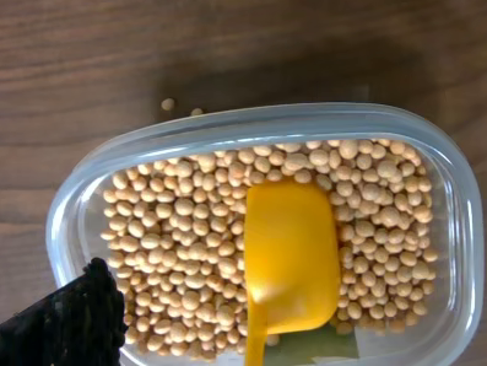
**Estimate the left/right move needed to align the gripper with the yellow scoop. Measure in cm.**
left: 0.5

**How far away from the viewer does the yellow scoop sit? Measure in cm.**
15.6

